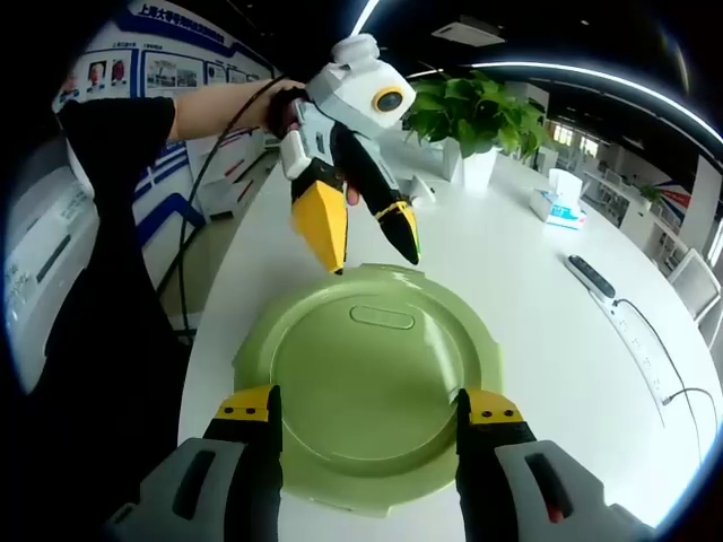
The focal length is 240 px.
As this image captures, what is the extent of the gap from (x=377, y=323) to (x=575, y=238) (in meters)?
0.560

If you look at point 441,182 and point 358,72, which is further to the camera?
point 441,182

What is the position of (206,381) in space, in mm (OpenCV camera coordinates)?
(-165, 101, 178)

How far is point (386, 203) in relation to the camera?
20.0cm

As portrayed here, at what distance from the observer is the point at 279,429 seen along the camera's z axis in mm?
82

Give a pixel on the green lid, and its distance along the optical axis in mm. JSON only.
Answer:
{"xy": [367, 384], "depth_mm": 127}

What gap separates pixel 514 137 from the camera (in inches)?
14.67

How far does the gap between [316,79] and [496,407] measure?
0.239 meters

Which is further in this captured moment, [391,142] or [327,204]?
[391,142]

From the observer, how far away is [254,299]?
0.864 ft

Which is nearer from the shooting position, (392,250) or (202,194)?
(392,250)

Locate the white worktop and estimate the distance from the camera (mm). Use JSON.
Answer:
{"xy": [542, 282], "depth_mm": 297}

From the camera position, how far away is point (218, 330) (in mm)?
226

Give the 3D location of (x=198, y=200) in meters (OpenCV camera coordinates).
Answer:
(-1.721, -0.766, 1.795)

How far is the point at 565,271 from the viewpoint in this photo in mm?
320

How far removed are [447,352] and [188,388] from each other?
24.2cm

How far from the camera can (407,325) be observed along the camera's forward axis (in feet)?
0.522

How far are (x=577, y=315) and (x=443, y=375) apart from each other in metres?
0.275

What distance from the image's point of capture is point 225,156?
86.76 inches
